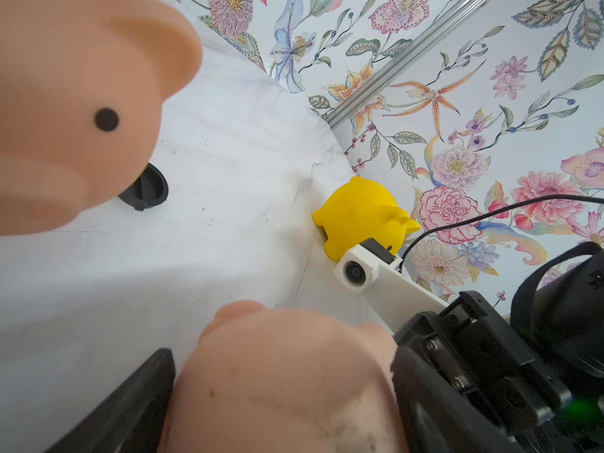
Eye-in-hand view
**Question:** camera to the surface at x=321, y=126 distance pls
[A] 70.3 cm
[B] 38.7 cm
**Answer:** [A] 70.3 cm

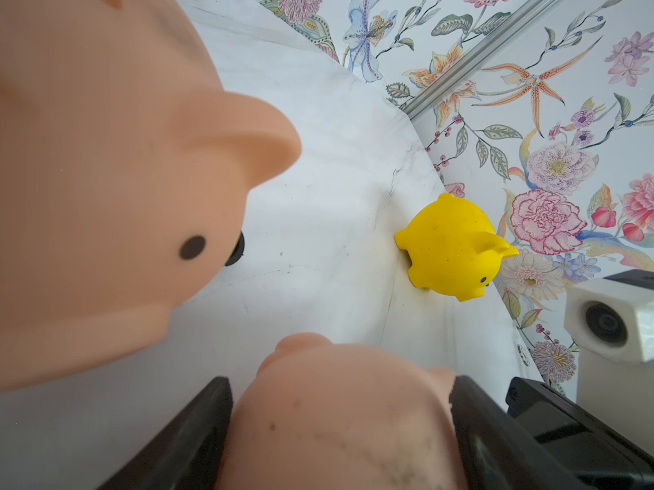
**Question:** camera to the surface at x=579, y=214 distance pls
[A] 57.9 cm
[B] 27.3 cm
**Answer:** [A] 57.9 cm

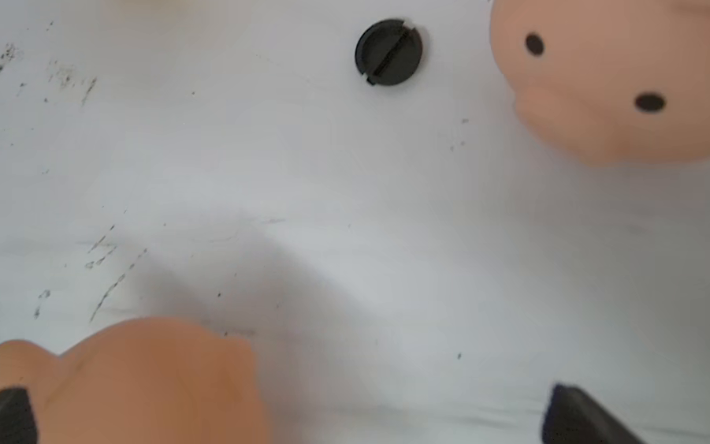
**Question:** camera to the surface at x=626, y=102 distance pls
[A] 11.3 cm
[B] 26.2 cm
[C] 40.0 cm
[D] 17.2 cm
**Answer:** [D] 17.2 cm

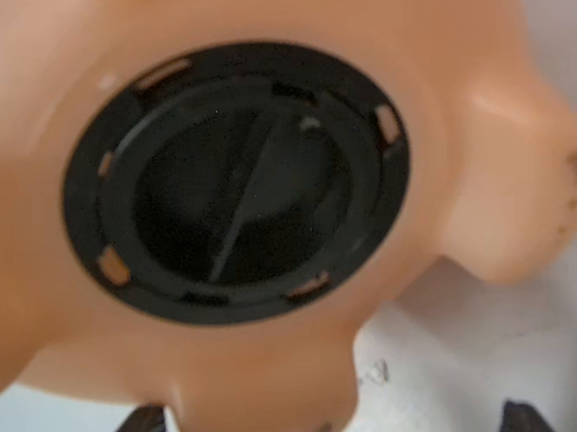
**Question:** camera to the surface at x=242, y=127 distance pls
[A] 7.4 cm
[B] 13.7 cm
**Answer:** [A] 7.4 cm

